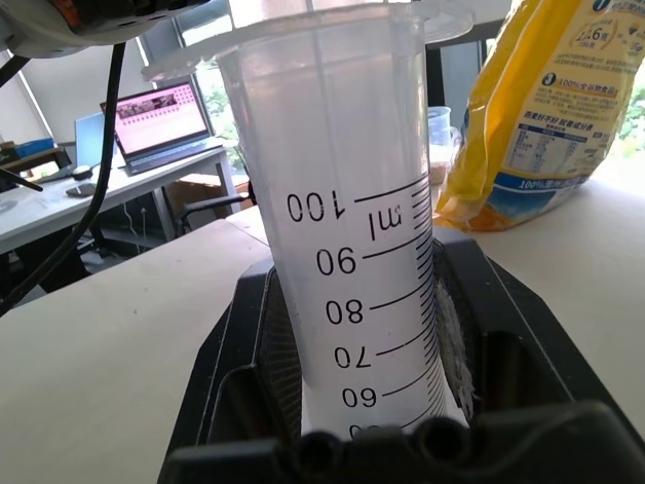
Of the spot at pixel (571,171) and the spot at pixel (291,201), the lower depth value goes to the spot at pixel (291,201).
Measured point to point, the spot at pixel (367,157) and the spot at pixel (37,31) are 6 in apart.
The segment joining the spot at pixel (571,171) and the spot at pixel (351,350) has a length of 15 in.
